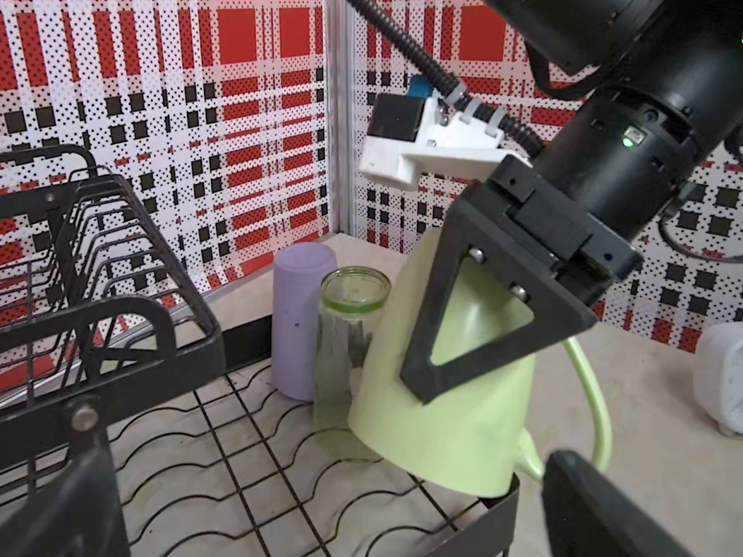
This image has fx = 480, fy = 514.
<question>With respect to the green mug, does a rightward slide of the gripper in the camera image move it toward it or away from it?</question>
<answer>toward it</answer>
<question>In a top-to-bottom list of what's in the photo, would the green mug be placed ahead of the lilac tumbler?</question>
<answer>no</answer>
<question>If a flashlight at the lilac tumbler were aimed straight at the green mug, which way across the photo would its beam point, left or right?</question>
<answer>right</answer>
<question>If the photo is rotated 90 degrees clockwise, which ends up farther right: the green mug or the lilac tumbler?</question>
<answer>the lilac tumbler</answer>
